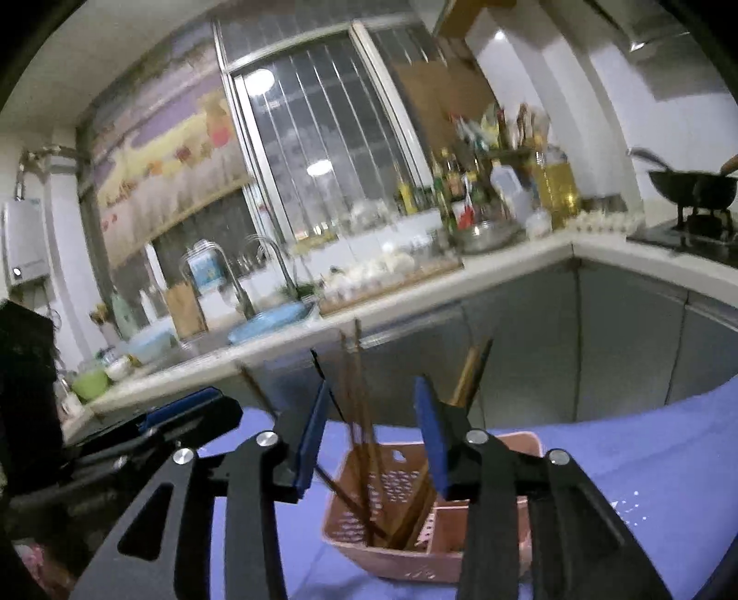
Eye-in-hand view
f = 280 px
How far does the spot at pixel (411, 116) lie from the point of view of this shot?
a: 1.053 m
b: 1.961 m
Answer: a
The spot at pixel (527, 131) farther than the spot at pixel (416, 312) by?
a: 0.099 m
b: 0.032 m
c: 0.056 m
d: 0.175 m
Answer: d
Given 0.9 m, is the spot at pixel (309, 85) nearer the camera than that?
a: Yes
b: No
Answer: b
